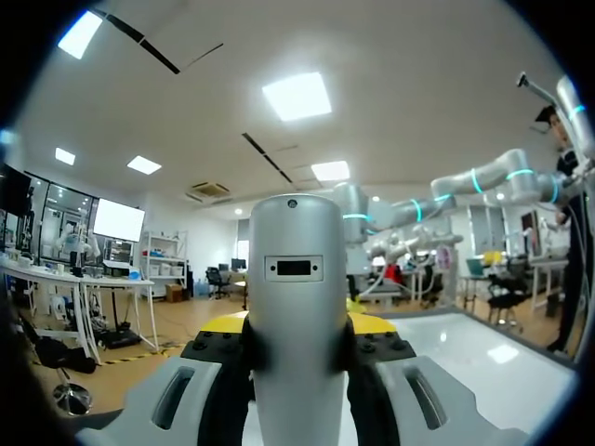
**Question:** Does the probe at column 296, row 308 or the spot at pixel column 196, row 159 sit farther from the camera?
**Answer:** the spot at pixel column 196, row 159

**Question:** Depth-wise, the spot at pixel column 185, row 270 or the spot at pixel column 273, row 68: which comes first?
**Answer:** the spot at pixel column 273, row 68

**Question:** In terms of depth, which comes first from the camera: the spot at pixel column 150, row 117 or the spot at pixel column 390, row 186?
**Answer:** the spot at pixel column 150, row 117

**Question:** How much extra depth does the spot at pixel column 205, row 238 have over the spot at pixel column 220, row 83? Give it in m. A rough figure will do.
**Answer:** about 3.7 m

